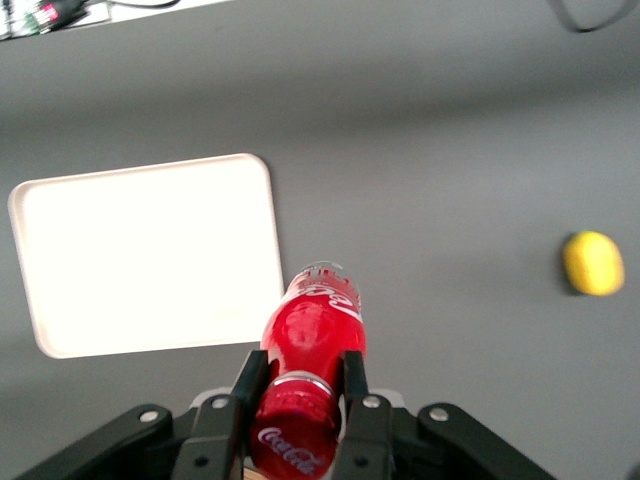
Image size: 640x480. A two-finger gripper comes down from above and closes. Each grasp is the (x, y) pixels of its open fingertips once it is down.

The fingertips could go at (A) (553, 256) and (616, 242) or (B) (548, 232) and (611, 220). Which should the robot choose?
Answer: A

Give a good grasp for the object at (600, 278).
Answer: [[560, 282], [613, 245]]

